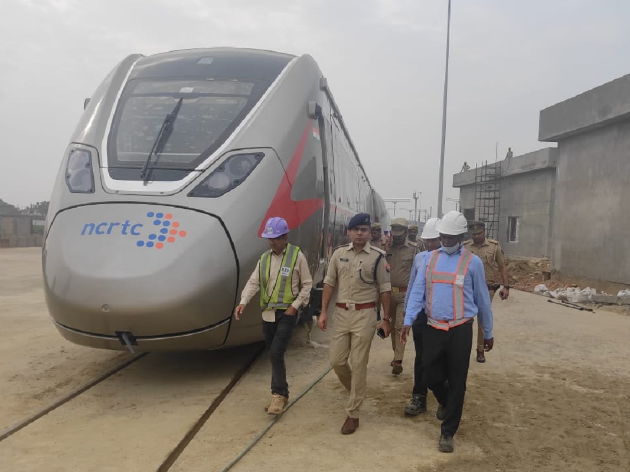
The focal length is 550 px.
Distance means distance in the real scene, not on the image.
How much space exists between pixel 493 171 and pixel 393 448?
2133 centimetres

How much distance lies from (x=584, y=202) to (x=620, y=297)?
3631mm

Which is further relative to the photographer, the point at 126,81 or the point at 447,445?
the point at 126,81

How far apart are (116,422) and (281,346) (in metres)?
1.40

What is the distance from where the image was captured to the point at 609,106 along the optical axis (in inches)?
536

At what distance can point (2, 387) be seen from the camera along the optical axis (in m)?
5.23

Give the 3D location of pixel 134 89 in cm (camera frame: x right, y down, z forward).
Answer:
(-196, -160, 601)

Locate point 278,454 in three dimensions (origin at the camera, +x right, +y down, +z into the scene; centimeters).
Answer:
(-24, 148, 372)

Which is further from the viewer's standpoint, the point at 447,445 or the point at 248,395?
the point at 248,395

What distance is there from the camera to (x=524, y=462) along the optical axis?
3.66 m

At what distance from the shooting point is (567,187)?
15716mm

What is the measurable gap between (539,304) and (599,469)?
369 inches

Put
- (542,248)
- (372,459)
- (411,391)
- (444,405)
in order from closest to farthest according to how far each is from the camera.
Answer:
1. (372,459)
2. (444,405)
3. (411,391)
4. (542,248)

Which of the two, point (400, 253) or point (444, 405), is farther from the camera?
point (400, 253)

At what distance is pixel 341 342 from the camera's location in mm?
4344

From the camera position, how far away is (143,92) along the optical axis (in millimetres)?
5940

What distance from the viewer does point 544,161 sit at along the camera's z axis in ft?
63.3

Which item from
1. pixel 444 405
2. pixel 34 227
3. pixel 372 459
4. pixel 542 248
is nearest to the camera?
pixel 372 459

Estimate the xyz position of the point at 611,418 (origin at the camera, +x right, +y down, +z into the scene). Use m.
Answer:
(2.50, 1.54, 4.58)

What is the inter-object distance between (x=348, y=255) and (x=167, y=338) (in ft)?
5.48

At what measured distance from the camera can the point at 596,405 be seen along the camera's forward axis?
195 inches

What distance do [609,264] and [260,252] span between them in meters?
11.8

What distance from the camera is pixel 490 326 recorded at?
13.5ft
